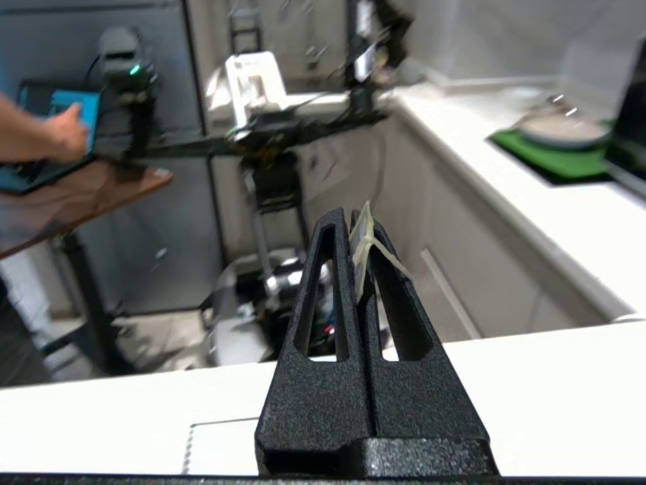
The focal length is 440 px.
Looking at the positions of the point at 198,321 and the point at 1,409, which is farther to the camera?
the point at 198,321

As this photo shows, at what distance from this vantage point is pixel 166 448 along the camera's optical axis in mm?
427

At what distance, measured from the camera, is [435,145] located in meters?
1.254

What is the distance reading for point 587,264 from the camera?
0.689m

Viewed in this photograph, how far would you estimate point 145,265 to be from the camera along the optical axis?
1796 millimetres

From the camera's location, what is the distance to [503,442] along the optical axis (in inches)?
16.99

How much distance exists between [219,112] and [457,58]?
819 millimetres

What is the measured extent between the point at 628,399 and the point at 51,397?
63.5cm

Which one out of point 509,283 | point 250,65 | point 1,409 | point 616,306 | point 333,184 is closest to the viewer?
point 1,409

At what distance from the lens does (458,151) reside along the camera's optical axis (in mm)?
1102

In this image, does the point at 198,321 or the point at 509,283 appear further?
the point at 198,321

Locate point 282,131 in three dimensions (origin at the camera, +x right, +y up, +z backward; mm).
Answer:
(-108, 292, -1164)

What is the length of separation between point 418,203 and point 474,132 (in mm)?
338

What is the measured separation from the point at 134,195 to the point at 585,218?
0.960 m

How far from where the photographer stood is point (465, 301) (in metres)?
1.196

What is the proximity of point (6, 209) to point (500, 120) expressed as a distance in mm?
1315

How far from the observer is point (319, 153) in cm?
161.8

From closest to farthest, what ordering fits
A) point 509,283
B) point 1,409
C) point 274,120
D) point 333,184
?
point 1,409
point 509,283
point 274,120
point 333,184

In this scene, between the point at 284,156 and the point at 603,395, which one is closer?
the point at 603,395

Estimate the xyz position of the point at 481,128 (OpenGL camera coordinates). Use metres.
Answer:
(0.440, 0.315, -1.234)

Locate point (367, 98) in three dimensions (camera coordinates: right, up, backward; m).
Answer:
(0.141, 0.454, -1.395)

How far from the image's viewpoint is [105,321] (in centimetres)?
141.1

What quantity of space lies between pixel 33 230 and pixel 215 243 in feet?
2.940
